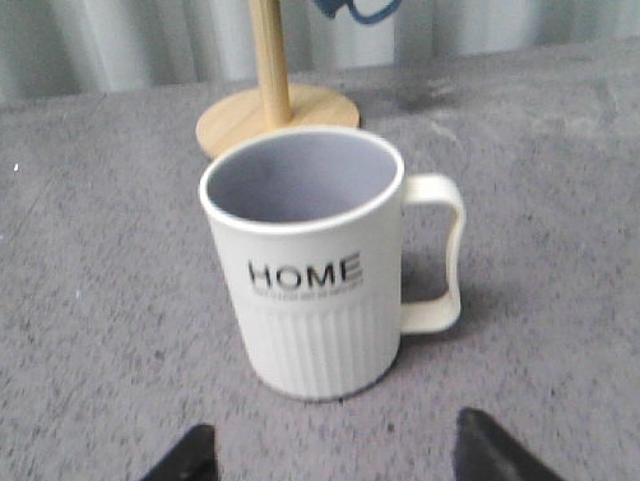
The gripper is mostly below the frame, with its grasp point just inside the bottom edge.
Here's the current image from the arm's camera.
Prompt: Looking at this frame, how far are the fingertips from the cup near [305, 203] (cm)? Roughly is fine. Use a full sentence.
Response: The straight-line distance between the gripper tips and the cup near [305, 203] is 19 cm.

